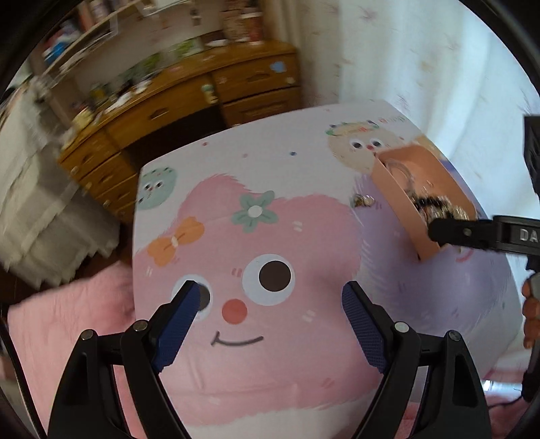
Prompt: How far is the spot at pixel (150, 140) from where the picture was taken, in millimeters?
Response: About 785 mm.

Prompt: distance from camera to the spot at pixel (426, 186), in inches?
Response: About 11.3 in.

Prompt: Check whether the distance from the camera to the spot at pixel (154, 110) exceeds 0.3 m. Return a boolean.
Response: True

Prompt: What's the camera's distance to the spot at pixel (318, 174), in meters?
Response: About 0.331 m.

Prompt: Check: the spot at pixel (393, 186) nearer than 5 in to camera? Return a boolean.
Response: False

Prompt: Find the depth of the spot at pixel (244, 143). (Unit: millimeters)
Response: About 395 mm.

